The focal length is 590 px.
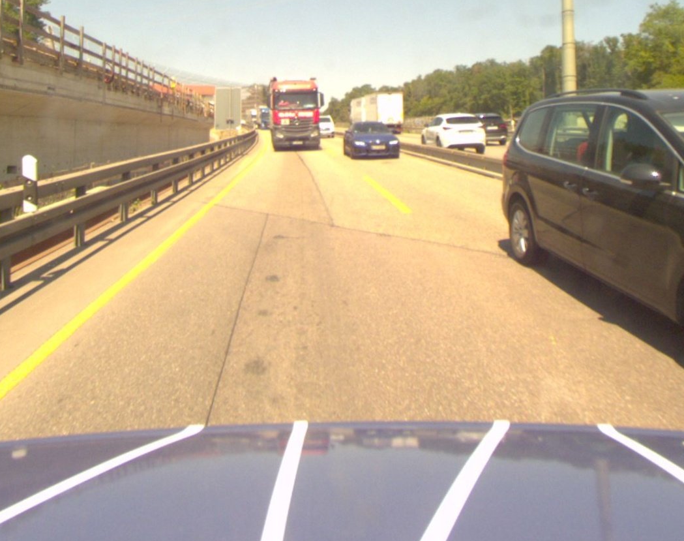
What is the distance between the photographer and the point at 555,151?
545 cm

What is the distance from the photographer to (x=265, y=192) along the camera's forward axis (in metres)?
13.8

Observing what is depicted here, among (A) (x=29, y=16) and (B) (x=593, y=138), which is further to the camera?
(A) (x=29, y=16)

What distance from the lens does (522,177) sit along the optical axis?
601 cm

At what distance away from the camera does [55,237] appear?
247 inches

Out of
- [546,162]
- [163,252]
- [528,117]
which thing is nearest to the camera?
[546,162]

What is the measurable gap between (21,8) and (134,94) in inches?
462

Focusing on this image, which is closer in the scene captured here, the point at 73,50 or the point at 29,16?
the point at 29,16

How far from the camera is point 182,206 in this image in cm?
1195

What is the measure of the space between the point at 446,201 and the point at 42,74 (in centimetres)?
1118

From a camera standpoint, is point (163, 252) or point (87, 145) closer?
point (163, 252)

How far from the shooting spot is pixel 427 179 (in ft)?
51.8

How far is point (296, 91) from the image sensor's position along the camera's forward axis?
2914cm

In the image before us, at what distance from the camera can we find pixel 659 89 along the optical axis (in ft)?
251

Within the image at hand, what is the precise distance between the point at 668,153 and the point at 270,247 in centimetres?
472

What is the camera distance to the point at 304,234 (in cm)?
886

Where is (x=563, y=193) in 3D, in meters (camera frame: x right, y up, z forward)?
(1.72, 0.63, 4.78)

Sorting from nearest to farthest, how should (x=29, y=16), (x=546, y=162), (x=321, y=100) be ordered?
(x=546, y=162)
(x=29, y=16)
(x=321, y=100)

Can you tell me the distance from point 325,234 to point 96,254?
10.4 feet

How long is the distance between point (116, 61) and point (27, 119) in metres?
5.51

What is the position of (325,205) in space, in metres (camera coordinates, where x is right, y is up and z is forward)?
(-0.37, 1.31, 11.74)

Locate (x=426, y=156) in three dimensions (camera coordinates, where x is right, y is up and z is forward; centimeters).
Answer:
(308, 425, 2204)

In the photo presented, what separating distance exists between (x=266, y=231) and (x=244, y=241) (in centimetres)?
69
